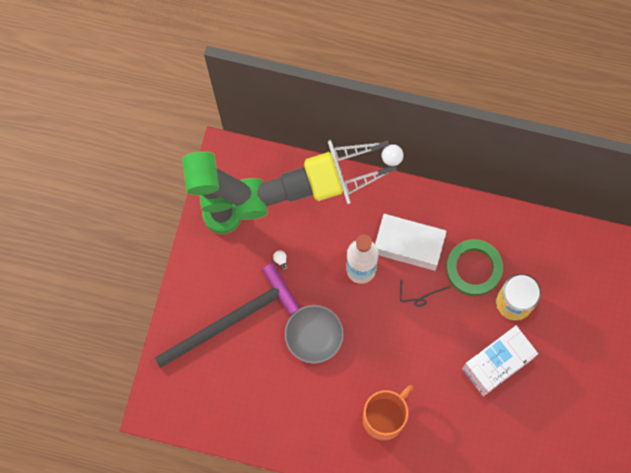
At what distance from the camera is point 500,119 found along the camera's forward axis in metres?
2.476

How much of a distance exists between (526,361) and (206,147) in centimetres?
79.4

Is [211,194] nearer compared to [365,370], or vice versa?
[211,194]

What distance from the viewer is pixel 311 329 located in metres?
2.569

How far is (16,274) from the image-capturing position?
329.2cm

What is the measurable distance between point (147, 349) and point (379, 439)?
1.634ft

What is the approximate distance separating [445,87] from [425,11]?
0.734 ft

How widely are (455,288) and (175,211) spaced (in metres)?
0.998

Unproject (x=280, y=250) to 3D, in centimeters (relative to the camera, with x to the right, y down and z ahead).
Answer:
(-7.1, 2.9, 259.6)

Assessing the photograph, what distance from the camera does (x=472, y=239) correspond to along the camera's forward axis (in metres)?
2.589

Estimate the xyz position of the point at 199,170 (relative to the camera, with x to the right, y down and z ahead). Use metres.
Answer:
(-0.209, -0.118, 2.300)

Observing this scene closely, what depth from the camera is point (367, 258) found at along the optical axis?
243.4cm

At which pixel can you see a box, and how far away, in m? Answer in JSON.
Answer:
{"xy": [409, 241], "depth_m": 2.559}

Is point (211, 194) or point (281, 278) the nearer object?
point (211, 194)

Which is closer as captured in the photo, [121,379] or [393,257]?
[393,257]

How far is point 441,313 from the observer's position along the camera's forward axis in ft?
8.457

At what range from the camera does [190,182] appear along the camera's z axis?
7.547 feet

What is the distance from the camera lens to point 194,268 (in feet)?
8.554
